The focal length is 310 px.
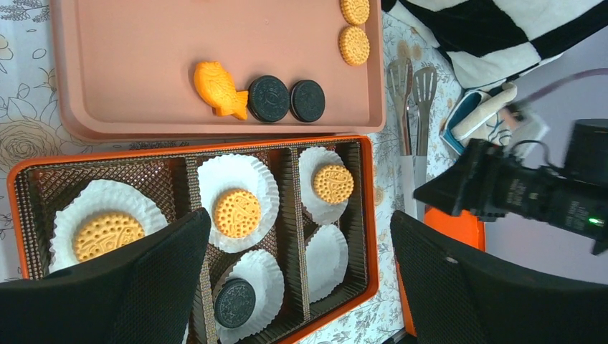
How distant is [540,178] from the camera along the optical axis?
1.111ft

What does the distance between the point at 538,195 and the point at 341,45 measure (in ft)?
0.93

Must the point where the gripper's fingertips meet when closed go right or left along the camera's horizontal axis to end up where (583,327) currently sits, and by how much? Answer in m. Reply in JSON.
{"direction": "right", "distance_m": 0.048}

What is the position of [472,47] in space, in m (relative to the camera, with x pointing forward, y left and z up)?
(0.499, -0.274, 0.209)

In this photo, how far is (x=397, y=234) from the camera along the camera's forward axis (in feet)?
0.45

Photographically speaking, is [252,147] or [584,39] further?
[584,39]

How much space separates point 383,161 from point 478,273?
0.41 metres

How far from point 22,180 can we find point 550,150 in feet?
2.69

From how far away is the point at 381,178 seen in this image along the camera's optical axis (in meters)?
0.48

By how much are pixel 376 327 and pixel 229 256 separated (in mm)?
299

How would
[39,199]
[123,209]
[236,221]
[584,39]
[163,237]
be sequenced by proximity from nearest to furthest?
[163,237], [39,199], [123,209], [236,221], [584,39]

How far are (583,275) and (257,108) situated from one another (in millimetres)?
740

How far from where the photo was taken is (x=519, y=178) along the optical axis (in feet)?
1.16

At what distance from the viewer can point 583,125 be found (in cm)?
29.9

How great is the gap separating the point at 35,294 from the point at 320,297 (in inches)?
13.76

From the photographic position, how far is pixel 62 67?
8.16 inches

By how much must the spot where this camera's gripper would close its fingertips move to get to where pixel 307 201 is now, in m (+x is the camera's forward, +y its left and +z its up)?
(0.220, -0.004, -0.013)

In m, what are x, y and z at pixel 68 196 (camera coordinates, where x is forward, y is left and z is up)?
(0.227, 0.177, -0.015)

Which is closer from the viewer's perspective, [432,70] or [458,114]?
[432,70]

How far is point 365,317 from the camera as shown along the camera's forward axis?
0.47m

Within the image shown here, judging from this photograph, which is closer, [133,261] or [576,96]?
[133,261]

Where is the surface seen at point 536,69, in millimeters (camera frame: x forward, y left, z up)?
(635, -483, 221)

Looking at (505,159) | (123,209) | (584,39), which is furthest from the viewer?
(584,39)

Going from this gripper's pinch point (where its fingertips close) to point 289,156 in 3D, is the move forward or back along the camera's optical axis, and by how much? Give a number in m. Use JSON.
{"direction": "forward", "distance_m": 0.161}

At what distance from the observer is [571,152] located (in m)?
0.31

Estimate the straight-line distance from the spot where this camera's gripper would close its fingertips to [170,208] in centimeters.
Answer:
17.0

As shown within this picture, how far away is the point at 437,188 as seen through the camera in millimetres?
414
